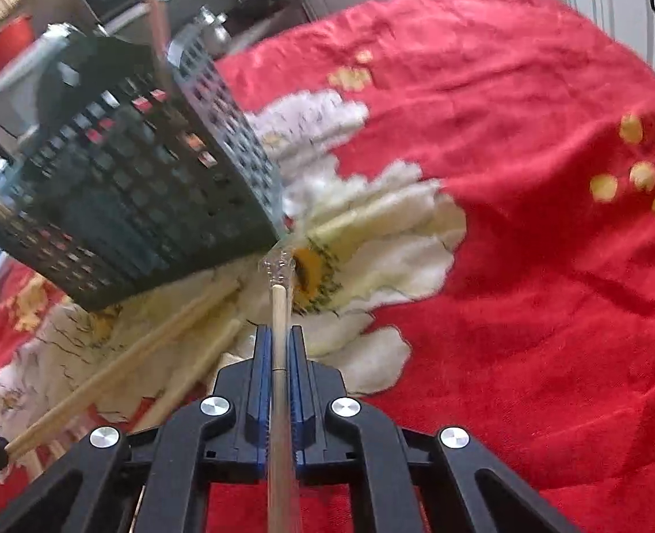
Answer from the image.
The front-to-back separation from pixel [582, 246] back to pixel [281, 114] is 156 millimetres.
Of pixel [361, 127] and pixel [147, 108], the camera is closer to pixel [147, 108].
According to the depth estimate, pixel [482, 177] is 162 millimetres from the camera.
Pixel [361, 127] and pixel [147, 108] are 150 millimetres apart.
